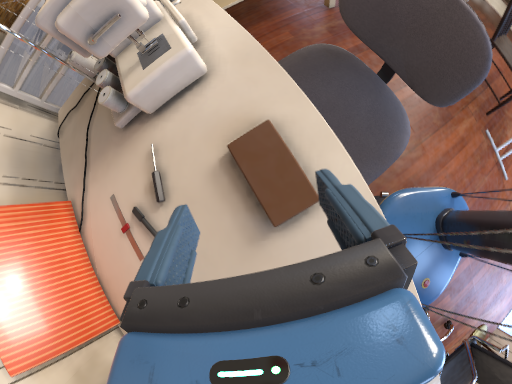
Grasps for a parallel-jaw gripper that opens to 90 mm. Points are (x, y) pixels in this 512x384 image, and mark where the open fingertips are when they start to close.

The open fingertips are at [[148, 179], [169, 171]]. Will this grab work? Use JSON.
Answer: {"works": true}

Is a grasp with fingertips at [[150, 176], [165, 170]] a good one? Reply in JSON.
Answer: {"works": true}

